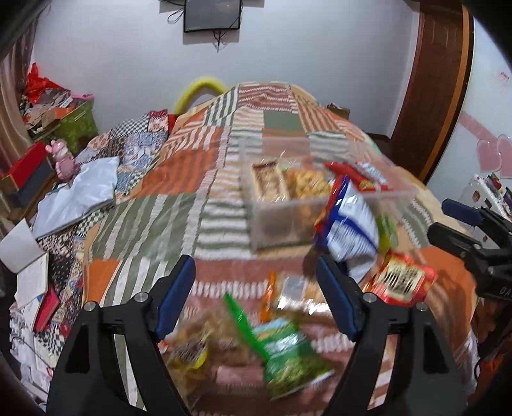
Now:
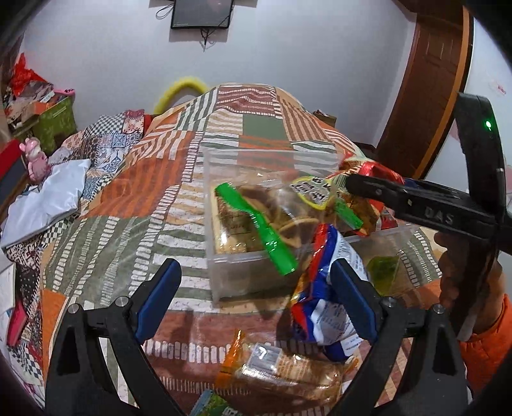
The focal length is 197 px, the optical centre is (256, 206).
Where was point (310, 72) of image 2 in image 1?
[321, 67]
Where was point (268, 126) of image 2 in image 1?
[286, 120]
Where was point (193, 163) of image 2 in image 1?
[225, 152]
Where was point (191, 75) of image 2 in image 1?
[207, 74]
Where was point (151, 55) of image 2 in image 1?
[167, 58]
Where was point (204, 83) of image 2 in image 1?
[221, 82]
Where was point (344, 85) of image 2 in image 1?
[355, 78]
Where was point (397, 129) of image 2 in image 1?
[409, 119]
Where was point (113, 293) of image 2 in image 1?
[168, 251]
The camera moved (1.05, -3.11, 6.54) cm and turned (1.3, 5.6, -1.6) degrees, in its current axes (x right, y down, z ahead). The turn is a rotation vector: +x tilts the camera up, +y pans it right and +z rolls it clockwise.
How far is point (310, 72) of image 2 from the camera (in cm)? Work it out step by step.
Match in image 1: (321, 67)
Lens distortion: too large to triangulate
Depth ≈ 134.8 cm
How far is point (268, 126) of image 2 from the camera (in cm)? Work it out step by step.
Match in image 1: (286, 120)
Lens distortion: too large to triangulate
Depth ≈ 47.2 cm
